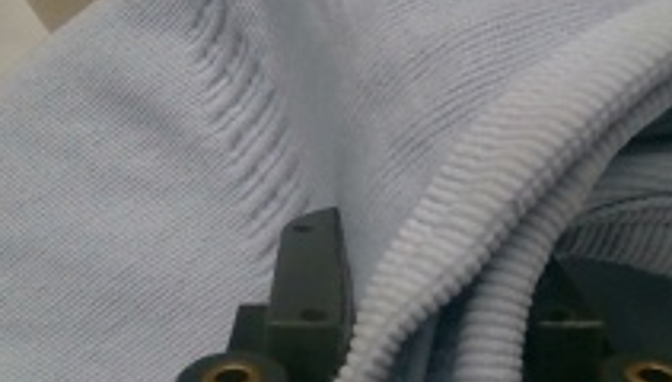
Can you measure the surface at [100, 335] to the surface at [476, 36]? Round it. My estimate is 7 cm.
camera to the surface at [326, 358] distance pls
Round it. Roughly 7 cm from the viewpoint.
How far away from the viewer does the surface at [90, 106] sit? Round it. About 13 cm from the camera.
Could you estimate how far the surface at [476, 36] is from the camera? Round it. It's 9 cm away.
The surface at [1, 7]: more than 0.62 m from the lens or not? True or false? false
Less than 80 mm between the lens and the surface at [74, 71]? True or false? false
